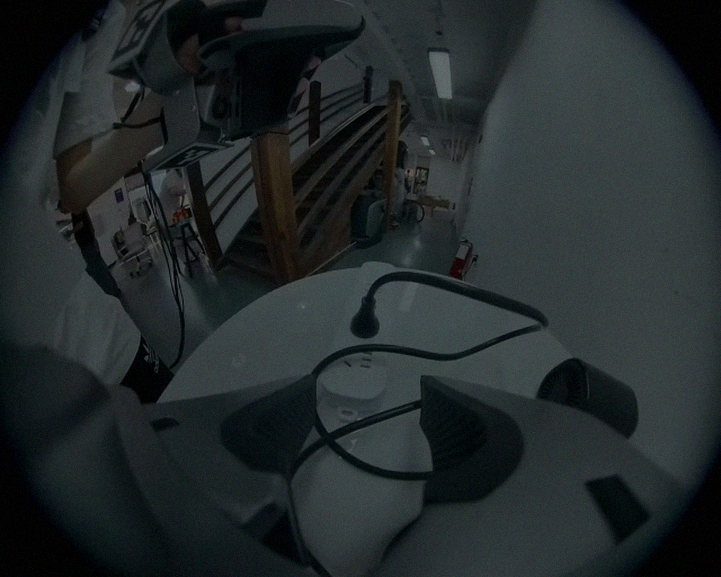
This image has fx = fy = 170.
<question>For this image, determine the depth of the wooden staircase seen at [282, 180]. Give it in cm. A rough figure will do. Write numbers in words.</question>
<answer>eighty-one centimetres</answer>
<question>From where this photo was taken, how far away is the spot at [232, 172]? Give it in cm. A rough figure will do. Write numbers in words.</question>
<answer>one hundred forty-eight centimetres</answer>
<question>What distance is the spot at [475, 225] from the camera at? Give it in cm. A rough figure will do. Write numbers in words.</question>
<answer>one hundred fifty-eight centimetres</answer>
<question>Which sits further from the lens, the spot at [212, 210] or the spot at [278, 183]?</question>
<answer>the spot at [212, 210]</answer>
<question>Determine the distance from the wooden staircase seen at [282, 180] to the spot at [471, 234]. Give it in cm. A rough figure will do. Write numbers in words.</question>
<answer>one hundred ninety-three centimetres</answer>
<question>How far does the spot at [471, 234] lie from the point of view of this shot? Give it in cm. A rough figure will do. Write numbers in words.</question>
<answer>one hundred seventy-one centimetres</answer>
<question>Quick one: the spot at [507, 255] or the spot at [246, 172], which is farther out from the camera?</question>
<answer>the spot at [246, 172]</answer>
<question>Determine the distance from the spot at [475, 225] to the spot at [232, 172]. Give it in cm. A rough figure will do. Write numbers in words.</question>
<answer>two hundred eighty-three centimetres</answer>
